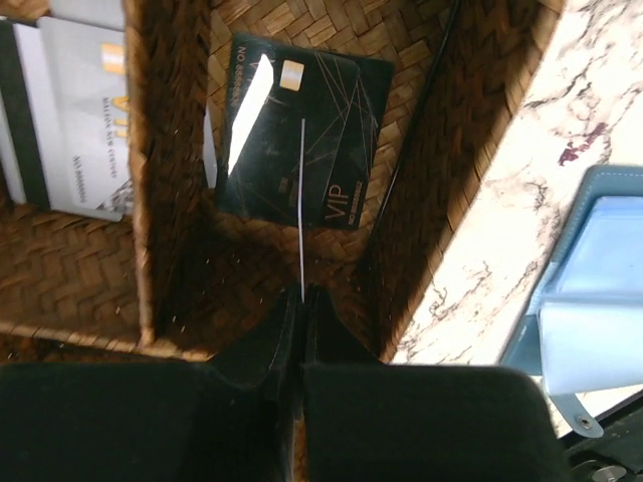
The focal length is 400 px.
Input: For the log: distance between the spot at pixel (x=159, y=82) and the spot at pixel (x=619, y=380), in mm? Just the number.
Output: 310
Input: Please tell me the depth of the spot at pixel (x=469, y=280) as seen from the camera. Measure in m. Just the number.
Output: 0.239
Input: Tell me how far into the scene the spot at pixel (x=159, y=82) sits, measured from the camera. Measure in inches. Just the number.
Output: 4.3
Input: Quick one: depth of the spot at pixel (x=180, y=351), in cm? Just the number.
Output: 15.4
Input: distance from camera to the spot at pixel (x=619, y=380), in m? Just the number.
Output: 0.255
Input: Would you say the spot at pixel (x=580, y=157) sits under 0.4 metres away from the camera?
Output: Yes
